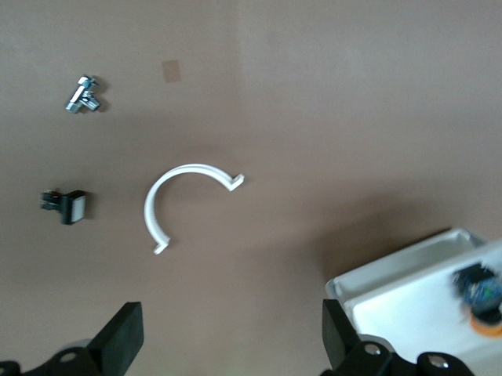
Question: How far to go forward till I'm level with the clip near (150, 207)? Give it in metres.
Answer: 0.336m

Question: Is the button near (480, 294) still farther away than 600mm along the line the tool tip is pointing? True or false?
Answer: false

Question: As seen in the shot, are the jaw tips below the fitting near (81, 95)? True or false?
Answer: true

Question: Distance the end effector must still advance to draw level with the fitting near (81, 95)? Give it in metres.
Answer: 0.290m

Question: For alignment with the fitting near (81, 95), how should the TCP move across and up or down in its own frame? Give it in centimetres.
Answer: 23.9cm to the left and 17.8cm up

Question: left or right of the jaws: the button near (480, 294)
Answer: right

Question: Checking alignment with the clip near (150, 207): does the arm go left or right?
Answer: left

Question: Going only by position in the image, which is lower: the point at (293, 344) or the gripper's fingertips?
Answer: the point at (293, 344)

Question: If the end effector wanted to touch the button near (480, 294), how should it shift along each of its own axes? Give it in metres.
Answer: 0.337m to the right, 0.109m down and 0.262m forward

